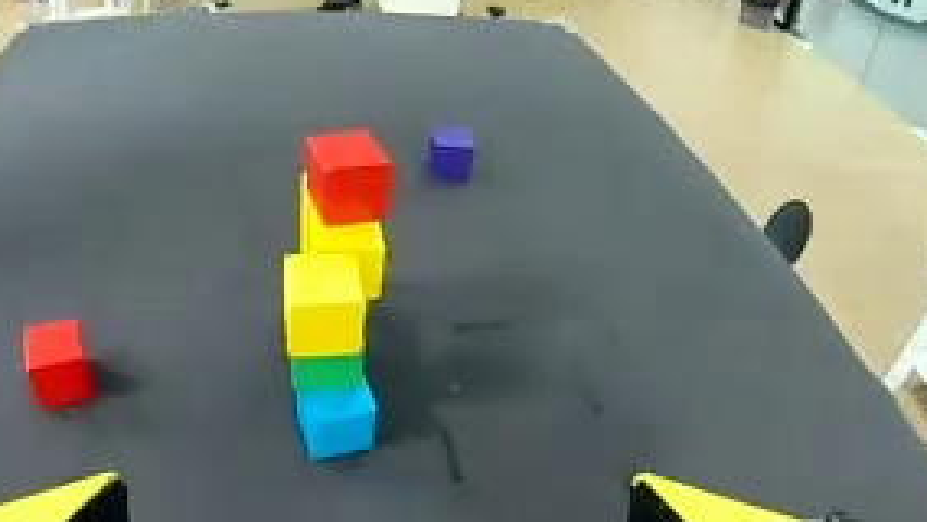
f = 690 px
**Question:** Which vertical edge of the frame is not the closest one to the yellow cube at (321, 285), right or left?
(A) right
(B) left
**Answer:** A

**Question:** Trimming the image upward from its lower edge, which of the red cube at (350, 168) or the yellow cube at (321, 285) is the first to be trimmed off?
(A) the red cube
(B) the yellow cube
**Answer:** B

